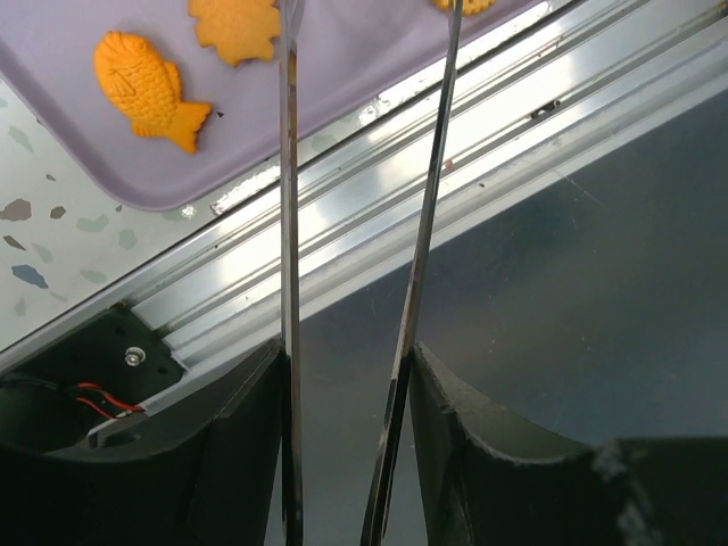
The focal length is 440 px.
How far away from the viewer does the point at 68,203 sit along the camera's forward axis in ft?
0.850

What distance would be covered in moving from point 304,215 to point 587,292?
8.34 inches

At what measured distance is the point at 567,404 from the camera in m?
0.378

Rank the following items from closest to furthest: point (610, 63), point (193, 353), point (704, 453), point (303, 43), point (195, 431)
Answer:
point (704, 453)
point (195, 431)
point (303, 43)
point (610, 63)
point (193, 353)

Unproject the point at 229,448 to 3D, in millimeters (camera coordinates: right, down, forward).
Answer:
(-27, 33, 85)

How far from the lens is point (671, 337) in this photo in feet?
1.159

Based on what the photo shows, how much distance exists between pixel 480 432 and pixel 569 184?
0.249m

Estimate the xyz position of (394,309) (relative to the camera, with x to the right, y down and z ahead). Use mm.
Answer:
(16, 24, 314)

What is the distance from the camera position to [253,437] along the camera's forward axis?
102mm

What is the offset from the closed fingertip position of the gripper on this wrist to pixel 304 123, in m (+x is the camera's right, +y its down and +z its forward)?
(-0.030, -0.110, 0.100)

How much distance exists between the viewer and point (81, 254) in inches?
10.84

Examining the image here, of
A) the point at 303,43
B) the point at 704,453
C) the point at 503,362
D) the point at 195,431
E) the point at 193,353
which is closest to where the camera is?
the point at 704,453

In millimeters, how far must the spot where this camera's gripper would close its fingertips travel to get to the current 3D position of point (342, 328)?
171

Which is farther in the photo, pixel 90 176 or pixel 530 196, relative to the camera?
pixel 530 196

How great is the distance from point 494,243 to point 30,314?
1.027 feet

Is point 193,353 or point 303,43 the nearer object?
point 303,43

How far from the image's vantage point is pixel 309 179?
26.6 cm

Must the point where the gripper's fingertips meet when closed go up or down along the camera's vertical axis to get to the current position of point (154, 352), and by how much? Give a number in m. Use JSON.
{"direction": "down", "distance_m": 0.029}

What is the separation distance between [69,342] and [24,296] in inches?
1.59

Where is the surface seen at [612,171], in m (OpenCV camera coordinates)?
(0.154, -0.067, 0.281)

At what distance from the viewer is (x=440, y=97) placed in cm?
25.1

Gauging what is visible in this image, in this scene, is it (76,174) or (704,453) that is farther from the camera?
(76,174)

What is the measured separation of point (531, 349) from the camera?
1.129 feet

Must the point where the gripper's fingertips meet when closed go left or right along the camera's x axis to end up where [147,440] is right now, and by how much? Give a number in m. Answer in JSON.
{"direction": "left", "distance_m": 0.028}

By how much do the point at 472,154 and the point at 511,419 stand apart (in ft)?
0.699

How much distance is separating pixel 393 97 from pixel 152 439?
0.731 ft

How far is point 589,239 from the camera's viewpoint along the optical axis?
0.303 metres
